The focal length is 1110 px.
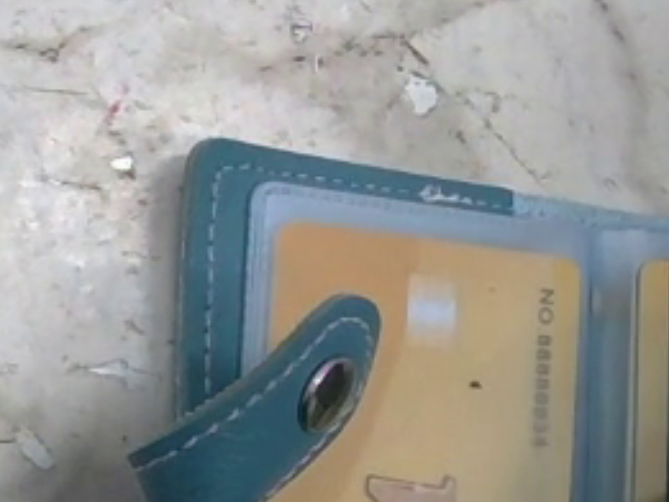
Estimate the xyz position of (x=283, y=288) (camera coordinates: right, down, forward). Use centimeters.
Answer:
(-0.8, 0.5, 15.8)

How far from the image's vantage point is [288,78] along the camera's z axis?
0.553 feet

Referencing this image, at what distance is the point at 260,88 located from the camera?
166mm

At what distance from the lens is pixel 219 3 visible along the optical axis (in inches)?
6.45

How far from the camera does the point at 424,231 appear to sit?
6.71 inches

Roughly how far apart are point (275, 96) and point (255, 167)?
14 mm

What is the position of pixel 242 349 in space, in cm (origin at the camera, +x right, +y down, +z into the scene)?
(-1.3, 1.4, 15.3)

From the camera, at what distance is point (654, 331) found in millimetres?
186

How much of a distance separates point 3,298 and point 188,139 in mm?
35

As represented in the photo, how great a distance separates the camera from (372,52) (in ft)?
0.58

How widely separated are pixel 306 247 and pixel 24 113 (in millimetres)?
43

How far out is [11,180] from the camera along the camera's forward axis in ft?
0.47

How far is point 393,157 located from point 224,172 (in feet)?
0.11

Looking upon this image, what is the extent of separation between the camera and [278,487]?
14.3 centimetres

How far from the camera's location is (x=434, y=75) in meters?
0.18

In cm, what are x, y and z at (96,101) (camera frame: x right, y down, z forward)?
(-3.2, -2.0, 15.2)
